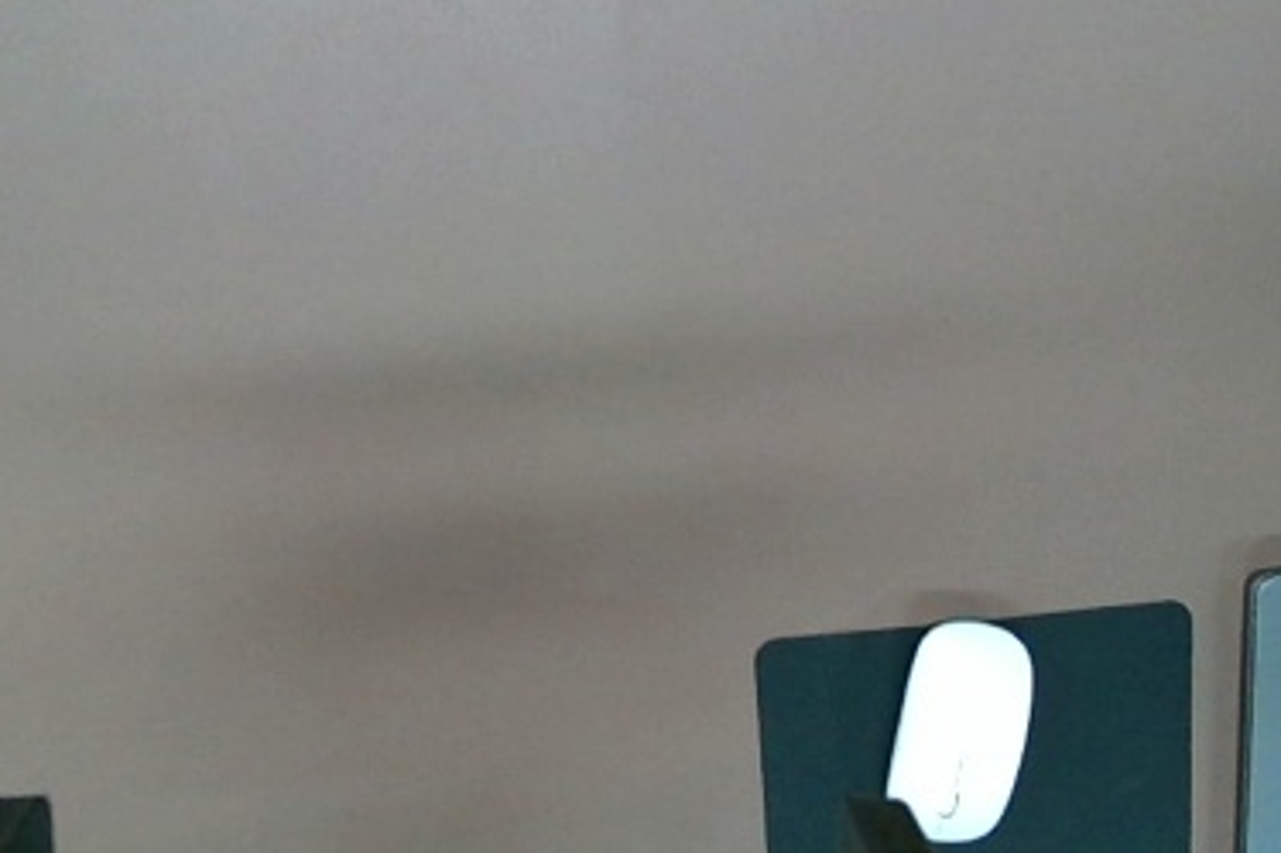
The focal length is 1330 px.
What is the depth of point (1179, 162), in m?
0.577
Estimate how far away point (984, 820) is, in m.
0.627
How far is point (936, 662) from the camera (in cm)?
61.2
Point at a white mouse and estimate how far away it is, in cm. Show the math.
Pixel: (964, 727)
Edges: (898, 717), (1025, 747)
Apparent size = sqrt((1025 - 898)^2 + (747 - 717)^2) = 130 px
Actual size: about 6.1 cm
Depth = focal length * actual size / apparent size = 1330 * 6.1 / 130 = 62.4 cm
